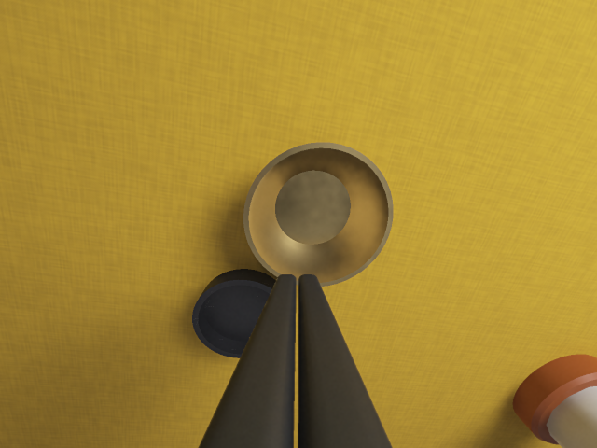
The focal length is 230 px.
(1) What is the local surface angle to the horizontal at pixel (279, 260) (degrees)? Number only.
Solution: 69
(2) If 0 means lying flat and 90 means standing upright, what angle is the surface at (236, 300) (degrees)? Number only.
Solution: 0
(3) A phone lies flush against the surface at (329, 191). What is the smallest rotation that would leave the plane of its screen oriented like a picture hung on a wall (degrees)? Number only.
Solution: 90
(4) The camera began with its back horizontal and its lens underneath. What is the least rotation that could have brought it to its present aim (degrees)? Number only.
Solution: 19
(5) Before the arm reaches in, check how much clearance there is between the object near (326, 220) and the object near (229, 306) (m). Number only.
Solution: 0.02
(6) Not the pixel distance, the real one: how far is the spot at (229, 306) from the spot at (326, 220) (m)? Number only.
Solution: 0.09
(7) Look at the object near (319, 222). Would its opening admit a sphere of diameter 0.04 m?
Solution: Yes.
